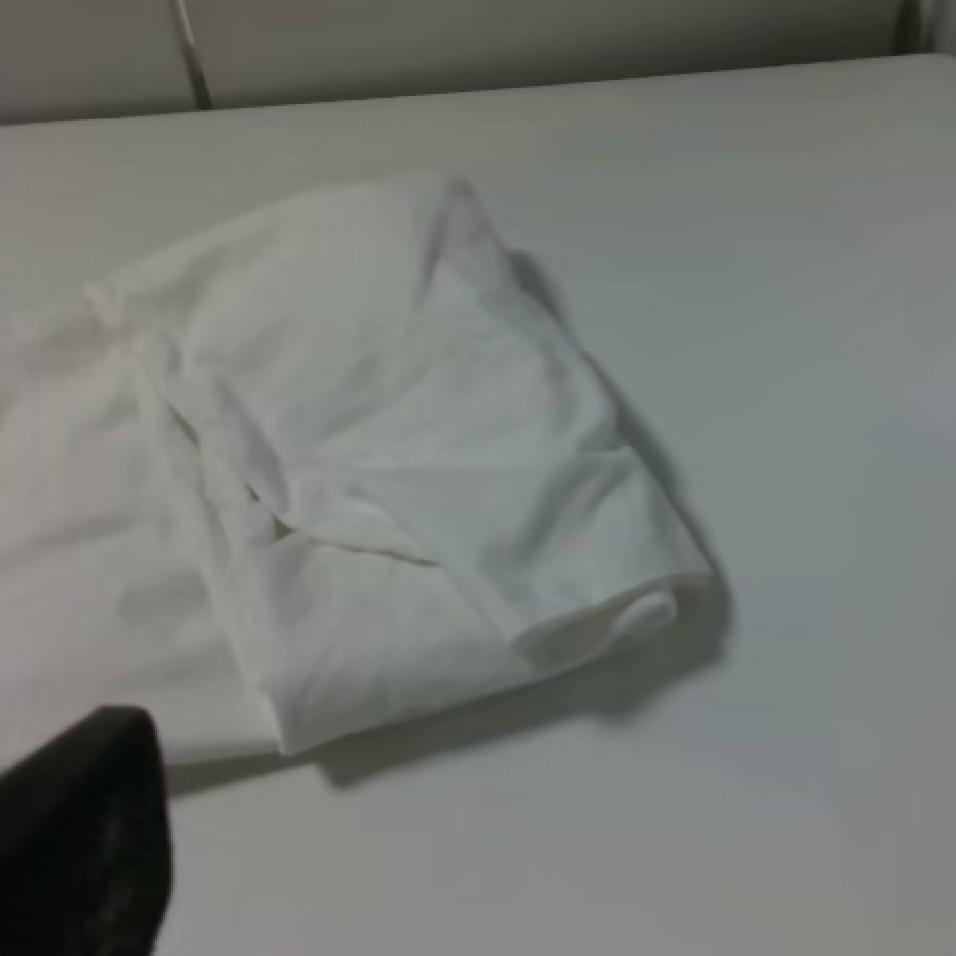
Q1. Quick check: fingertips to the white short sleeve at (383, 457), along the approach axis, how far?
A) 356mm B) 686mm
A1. A

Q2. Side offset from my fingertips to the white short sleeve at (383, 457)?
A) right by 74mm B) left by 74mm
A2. B

